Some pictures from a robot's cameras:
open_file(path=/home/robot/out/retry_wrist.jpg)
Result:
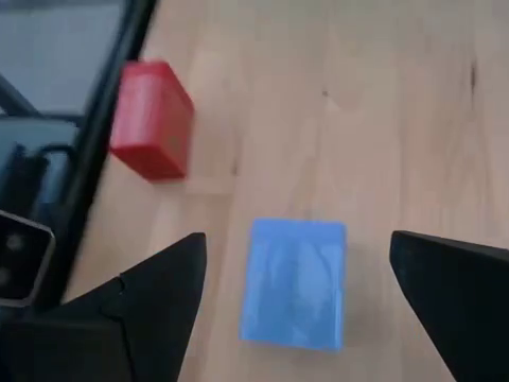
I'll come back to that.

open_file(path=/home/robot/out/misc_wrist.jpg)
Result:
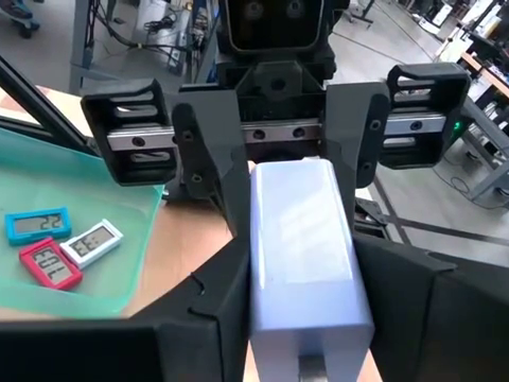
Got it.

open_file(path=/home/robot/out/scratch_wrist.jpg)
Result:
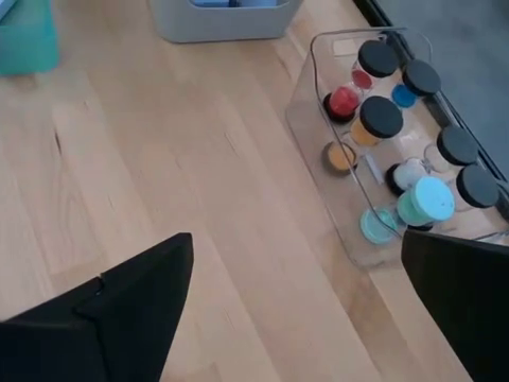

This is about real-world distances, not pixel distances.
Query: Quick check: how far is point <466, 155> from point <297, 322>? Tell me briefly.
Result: Estimated: 24.3 centimeters.
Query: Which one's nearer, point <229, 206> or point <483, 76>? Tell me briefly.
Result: That would be point <229, 206>.
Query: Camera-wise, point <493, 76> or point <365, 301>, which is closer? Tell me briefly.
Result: Point <365, 301> is the nearer one.
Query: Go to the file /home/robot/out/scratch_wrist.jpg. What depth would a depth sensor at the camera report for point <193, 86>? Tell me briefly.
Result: Roughly 41.5 centimeters.
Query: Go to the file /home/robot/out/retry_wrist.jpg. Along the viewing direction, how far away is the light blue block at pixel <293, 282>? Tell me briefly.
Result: About 15.0 centimeters.
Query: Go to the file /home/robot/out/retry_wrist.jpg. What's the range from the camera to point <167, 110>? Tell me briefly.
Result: 19.3 centimeters, roughly.
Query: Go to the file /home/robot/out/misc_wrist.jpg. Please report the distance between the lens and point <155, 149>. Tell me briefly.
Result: Looks like 19.2 centimeters.
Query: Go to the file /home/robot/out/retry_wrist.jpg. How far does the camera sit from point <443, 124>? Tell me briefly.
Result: 19.1 centimeters or so.
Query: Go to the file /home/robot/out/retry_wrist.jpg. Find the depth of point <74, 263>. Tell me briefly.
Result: Approximately 21.3 centimeters.
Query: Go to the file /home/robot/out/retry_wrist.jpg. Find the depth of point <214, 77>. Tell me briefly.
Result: Depth: 24.4 centimeters.
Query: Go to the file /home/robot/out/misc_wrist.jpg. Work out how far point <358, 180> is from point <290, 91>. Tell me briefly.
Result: They're about 5.8 centimeters apart.
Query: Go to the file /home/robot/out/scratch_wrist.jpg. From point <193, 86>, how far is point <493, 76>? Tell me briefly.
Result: Around 225.7 centimeters, point to point.
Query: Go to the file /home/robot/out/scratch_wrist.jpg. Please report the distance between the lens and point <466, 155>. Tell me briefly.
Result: It's about 34.2 centimeters away.
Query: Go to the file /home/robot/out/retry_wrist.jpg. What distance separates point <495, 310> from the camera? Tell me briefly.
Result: Somewhere near 6.3 centimeters.
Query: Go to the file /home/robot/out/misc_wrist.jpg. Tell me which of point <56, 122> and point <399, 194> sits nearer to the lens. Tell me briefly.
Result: Point <56, 122> is nearer the lens.
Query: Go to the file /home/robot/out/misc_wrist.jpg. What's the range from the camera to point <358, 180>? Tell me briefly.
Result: It's roughly 18.0 centimeters from the lens.
